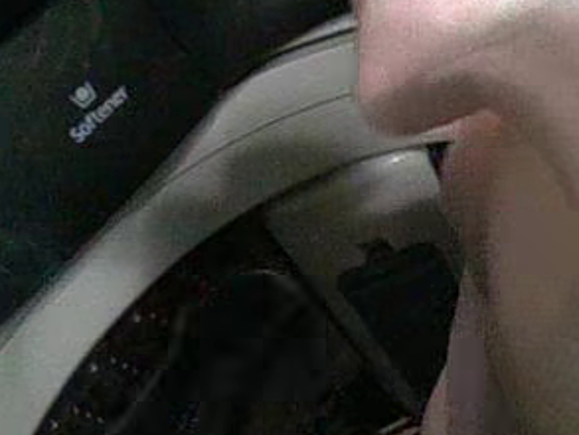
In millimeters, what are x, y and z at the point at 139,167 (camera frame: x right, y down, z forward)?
(-52, -18, 294)

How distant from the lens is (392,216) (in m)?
0.397

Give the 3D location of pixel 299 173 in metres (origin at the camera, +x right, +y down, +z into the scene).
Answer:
(0.005, -0.020, 0.371)

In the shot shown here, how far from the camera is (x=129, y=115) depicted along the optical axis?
11.08 inches

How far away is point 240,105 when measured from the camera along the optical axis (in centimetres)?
33.2

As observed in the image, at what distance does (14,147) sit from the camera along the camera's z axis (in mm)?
265

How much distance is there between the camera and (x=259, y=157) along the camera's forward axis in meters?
0.354

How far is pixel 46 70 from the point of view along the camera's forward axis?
260 millimetres

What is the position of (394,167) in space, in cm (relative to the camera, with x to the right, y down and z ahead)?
(5.1, -2.4, 39.0)

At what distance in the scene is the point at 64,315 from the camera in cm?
36.8

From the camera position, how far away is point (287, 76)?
1.073ft

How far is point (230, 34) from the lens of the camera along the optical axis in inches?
11.15

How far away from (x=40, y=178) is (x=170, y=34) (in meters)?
0.063
